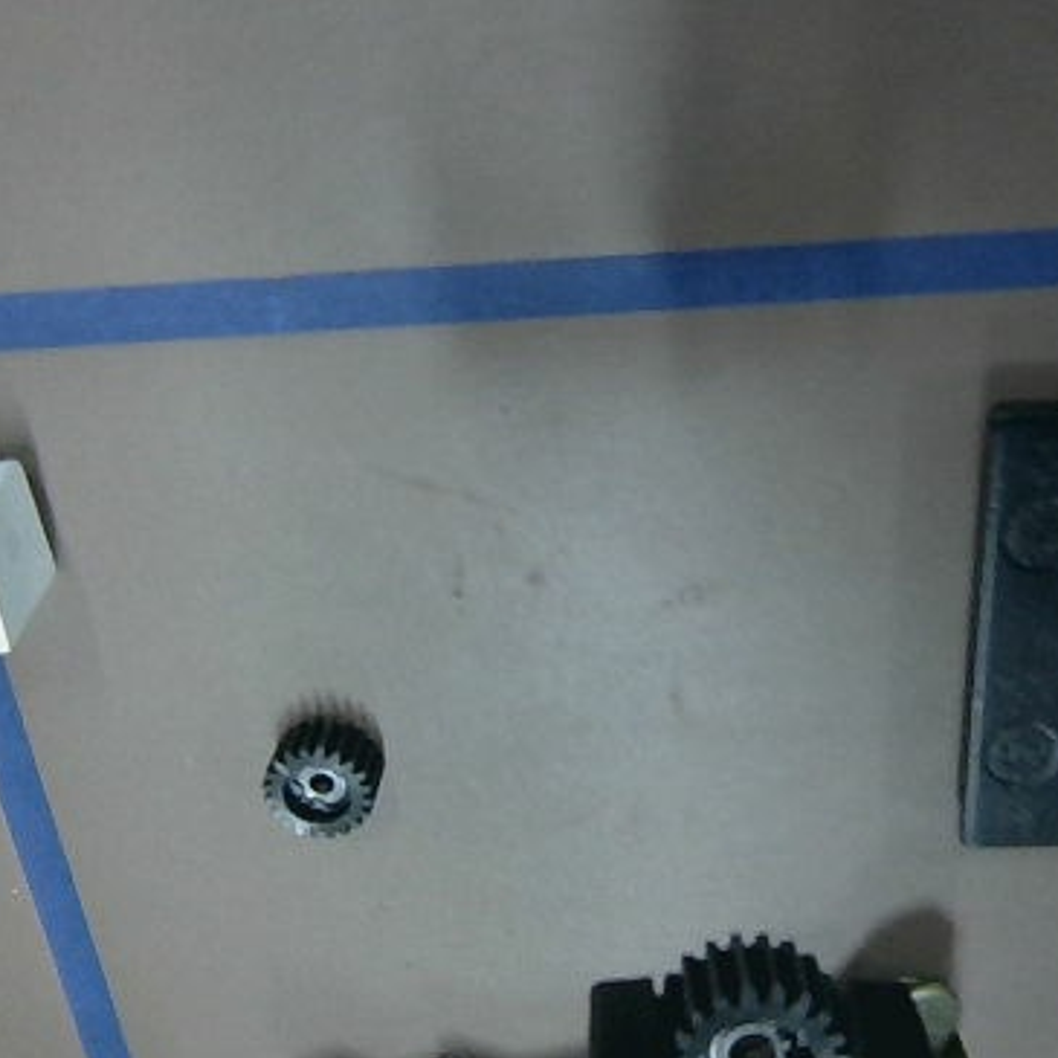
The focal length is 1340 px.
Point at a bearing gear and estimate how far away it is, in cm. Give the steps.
Pixel: (757, 1027)
Endpoints: (675, 1043), (846, 1037)
Apparent span = sqrt((846 - 675)**2 + (1043 - 1037)**2) = 171 px
True span ~ 1.9 cm
Depth = focal length * true span / apparent span = 1340 * 1.9 / 171 = 14.9 cm
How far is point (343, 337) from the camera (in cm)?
23.1
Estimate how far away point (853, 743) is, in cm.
26.6
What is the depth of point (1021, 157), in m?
0.217
